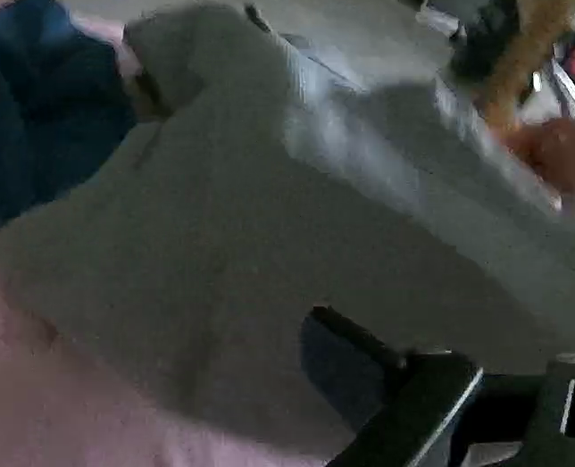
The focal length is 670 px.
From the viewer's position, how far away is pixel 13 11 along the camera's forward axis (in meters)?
0.473

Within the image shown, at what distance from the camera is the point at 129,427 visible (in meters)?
0.315

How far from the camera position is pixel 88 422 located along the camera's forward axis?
0.305m

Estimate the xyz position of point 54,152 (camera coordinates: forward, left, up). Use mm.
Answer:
(381, 141, 49)

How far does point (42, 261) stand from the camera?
32.2 centimetres

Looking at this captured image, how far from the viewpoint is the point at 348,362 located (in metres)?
0.124

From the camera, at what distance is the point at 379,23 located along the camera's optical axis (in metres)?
2.075

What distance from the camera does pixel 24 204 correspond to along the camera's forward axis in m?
0.343

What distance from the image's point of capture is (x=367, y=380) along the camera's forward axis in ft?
0.386

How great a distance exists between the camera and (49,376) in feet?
1.015

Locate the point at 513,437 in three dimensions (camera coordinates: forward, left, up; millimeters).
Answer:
(97, -37, -32)

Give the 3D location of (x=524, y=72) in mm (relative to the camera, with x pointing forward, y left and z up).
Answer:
(541, -212, 132)

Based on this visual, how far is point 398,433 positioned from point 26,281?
28.2 cm

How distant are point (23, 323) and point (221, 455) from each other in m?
0.124
